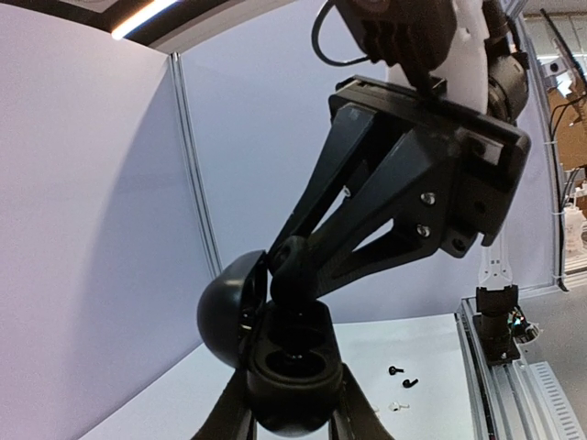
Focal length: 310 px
Relative to the camera, is the point at (372, 257) farther off than the point at (315, 71)? -> no
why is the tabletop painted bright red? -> It isn't red, it's white.
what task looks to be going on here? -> It looks like robot grippers are handling an open earbud case, probably to load earbuds into it.
Estimate how far from the lens the point at (52, 124) is. -> around 52.4 cm
Is the open case at (292, 362) more distant from the camera than 3 cm? -> yes
Measure the point at (52, 124) to the open case at (292, 362), straight line. -> around 72.4 cm
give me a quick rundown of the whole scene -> A black robot gripper reaches in from the upper right to a glossy black open case, with dark gripper fingers at the bottom edge. Behind it is a white work surface with a few small items on it, some black and some lighter. Pale panels with metal framing enclose the area, and there's a light strip overhead.
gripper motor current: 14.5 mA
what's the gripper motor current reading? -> The gripper motor current is 14.5 mA.
